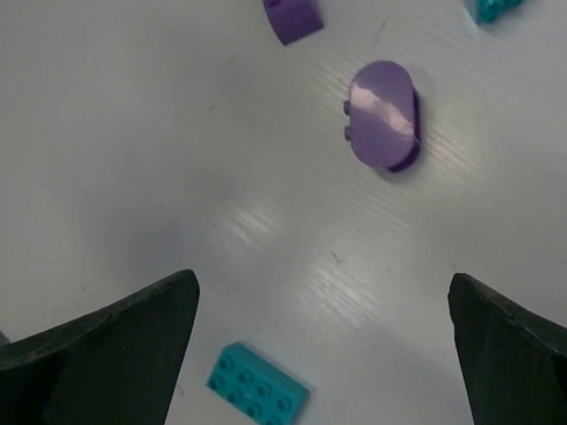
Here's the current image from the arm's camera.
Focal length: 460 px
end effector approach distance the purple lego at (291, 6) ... 21.6 cm.
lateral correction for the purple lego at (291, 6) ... Left 2.7 cm.
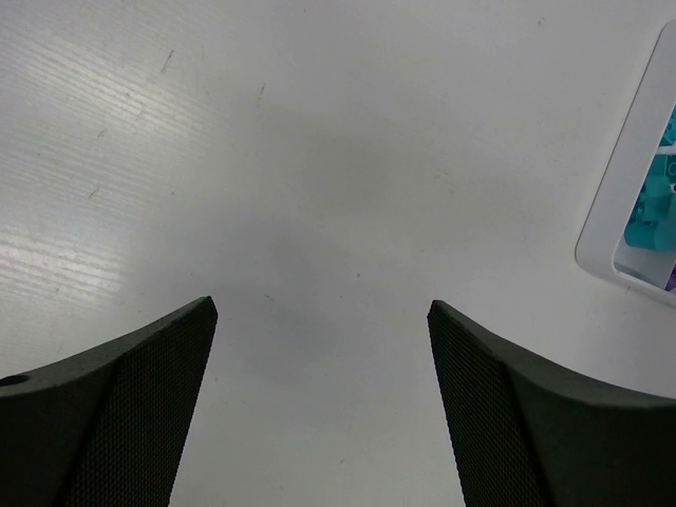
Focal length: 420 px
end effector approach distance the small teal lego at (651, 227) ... 21.1 cm.
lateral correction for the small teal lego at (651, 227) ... Right 32.4 cm.
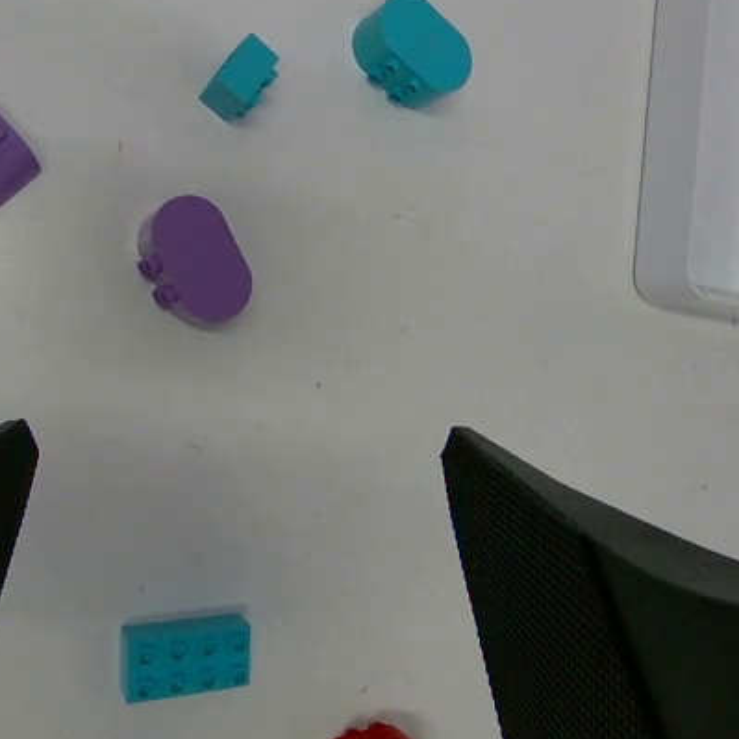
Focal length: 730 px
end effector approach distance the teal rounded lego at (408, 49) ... 28.8 cm.
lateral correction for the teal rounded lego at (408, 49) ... Right 7.9 cm.
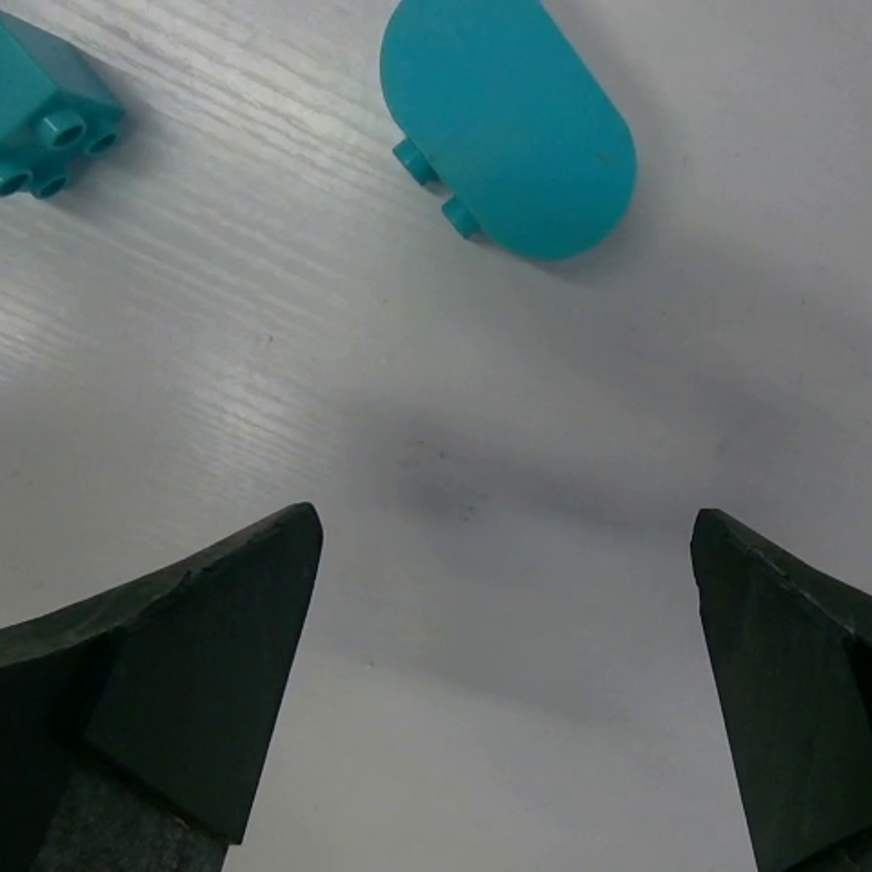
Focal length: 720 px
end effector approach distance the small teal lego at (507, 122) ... 6.6 cm.
